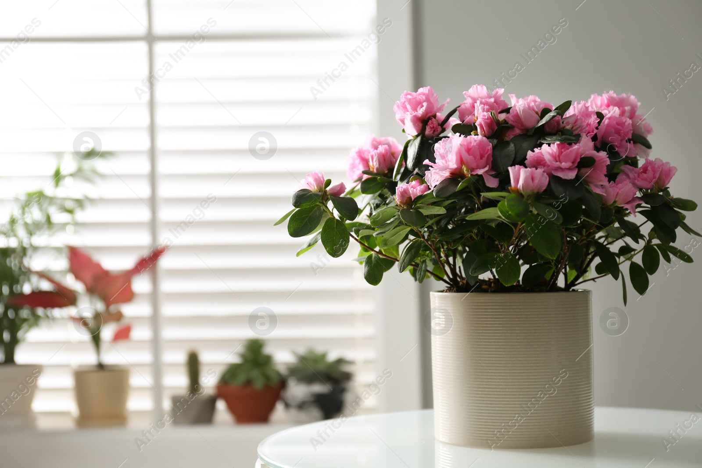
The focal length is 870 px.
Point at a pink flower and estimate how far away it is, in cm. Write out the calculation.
Location: (461, 160)
Edges: (424, 163), (491, 155)
Size in pixels = √((491 - 424)² + (163 - 155)²) = 67 px
True size ≈ 5.7 cm
Depth = focal length × true size / size in pixels = 870 × 5.7 / 67 = 74.0 cm
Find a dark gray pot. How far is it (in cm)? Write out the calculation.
Location: (193, 409)
Edges: (170, 411), (214, 408)
Size in pixels = √((214 - 170)² + (411 - 408)²) = 44 px
True size ≈ 6.9 cm
Depth = focal length × true size / size in pixels = 870 × 6.9 / 44 = 136.4 cm
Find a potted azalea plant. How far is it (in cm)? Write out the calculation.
Location: (506, 246)
Edges: (474, 88), (545, 446)
Size in pixels = √((545 - 474)² + (446 - 88)²) = 365 px
True size ≈ 32.6 cm
Depth = focal length × true size / size in pixels = 870 × 32.6 / 365 = 77.7 cm
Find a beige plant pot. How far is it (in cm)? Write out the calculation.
Location: (512, 368)
Edges: (432, 344), (592, 394)
Size in pixels = √((592 - 432)² + (394 - 344)²) = 168 px
True size ≈ 15.0 cm
Depth = focal length × true size / size in pixels = 870 × 15.0 / 168 = 77.7 cm
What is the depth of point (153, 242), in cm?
140.2
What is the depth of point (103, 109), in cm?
141.3
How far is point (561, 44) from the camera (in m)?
1.324
